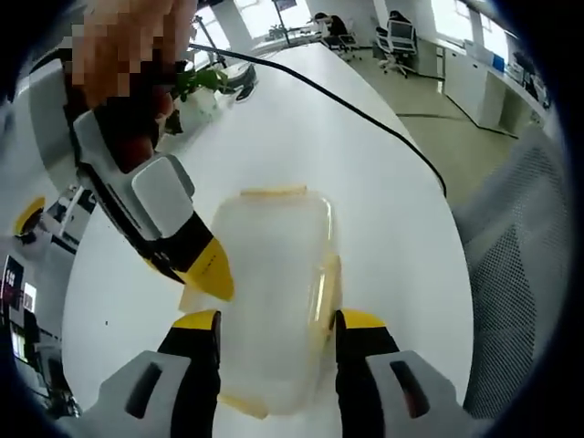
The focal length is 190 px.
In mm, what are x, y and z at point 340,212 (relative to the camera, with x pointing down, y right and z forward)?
(-12, 65, 225)

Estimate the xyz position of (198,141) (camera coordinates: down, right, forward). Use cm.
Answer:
(-21.8, -24.0, 45.7)

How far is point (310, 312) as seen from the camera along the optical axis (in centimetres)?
17.5

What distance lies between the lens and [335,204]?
0.763 feet

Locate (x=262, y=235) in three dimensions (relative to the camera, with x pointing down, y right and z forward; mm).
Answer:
(17, -30, 239)

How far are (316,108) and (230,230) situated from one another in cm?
32.3

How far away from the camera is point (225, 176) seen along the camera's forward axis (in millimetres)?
326

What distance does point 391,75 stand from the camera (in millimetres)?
1988

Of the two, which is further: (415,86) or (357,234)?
(415,86)

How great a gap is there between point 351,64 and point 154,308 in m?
4.06

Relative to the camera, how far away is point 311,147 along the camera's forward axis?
302 millimetres

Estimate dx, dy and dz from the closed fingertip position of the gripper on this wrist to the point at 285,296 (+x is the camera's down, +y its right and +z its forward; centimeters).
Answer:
(2.7, 0.1, 6.7)

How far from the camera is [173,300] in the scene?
0.22 meters

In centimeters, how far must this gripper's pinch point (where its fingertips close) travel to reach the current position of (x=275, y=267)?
8.8

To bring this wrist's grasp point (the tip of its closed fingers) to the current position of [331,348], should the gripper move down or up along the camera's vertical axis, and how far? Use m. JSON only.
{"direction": "down", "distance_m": 0.068}

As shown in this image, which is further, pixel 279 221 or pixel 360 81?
pixel 360 81

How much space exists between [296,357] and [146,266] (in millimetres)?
293

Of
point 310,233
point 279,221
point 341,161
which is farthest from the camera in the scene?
point 341,161

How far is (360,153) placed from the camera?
266mm

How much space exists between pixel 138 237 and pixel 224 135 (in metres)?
0.39

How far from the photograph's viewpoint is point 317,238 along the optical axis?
0.709 ft

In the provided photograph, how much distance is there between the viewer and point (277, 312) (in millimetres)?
184

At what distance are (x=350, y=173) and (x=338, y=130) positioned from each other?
0.11 metres

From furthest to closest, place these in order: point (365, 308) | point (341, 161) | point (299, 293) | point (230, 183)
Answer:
point (230, 183) → point (341, 161) → point (299, 293) → point (365, 308)

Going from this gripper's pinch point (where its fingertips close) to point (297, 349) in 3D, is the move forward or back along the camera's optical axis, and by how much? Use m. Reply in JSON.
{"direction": "forward", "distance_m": 0.034}

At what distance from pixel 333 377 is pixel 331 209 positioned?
0.616ft

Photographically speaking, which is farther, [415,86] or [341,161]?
[415,86]
